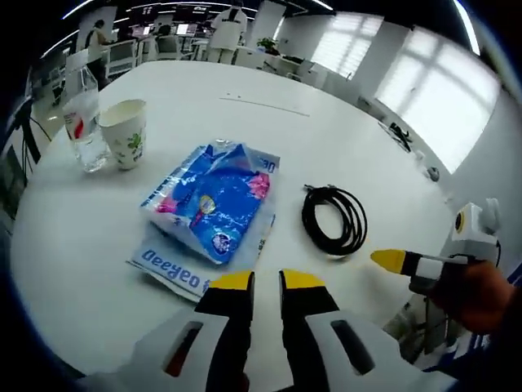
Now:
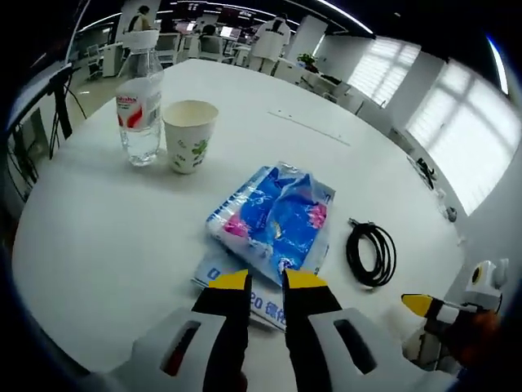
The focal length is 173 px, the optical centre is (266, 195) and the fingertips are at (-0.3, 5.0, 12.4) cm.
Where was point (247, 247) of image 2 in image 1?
[176, 225]
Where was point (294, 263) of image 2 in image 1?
[233, 237]
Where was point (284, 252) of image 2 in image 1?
[219, 227]
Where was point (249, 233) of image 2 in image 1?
[180, 212]
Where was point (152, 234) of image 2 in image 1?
[103, 229]
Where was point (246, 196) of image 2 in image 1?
[179, 177]
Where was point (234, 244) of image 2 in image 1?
[166, 225]
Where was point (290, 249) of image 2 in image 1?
[227, 223]
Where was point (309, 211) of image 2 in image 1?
[249, 181]
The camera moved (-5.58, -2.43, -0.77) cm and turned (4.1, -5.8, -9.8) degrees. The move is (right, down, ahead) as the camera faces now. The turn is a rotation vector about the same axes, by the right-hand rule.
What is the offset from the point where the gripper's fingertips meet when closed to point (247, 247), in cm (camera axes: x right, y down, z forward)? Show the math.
Same point in image 1: (176, 225)
Lens distortion: too large to triangulate
Depth ≈ 14.7 cm
Right of the camera ≈ -1.7 cm
Down from the camera ≈ 4.6 cm
Offset = (right, down, depth) − fingertips = (-1.7, 4.6, 14.7) − (-0.3, 5.0, 12.4) = (-1.4, -0.4, 2.3) cm
Between the fingers? no
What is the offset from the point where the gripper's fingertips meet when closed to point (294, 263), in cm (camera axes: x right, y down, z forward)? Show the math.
Same point in image 1: (233, 237)
Lens distortion: too large to triangulate
Depth ≈ 17.8 cm
Right of the camera ≈ 3.1 cm
Down from the camera ≈ 7.5 cm
Offset = (right, down, depth) − fingertips = (3.1, 7.5, 17.8) − (-0.3, 5.0, 12.4) = (3.4, 2.5, 5.4) cm
Between the fingers? no
